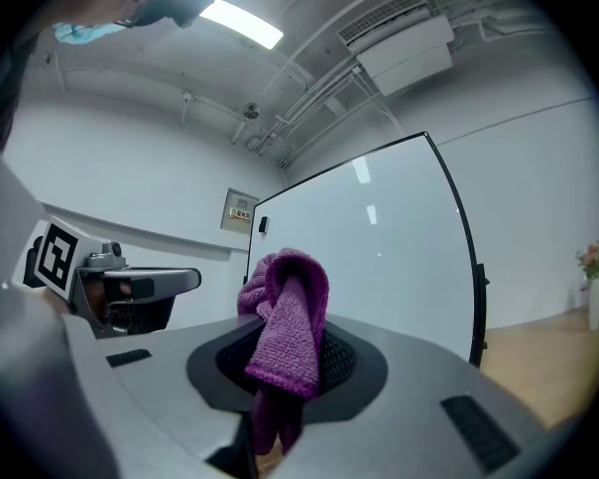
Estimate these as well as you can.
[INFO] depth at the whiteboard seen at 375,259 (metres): 0.5
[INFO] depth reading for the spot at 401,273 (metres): 0.5
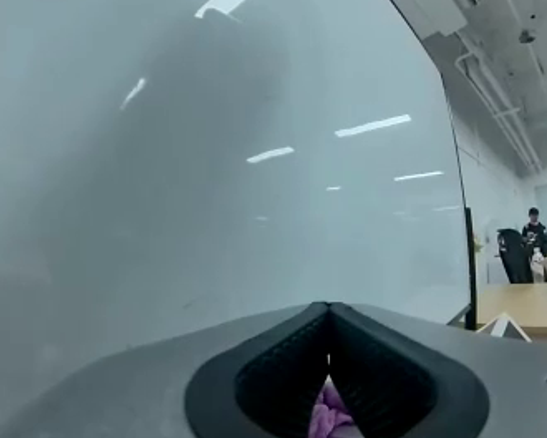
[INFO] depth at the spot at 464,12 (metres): 1.6
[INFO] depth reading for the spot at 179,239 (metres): 0.2
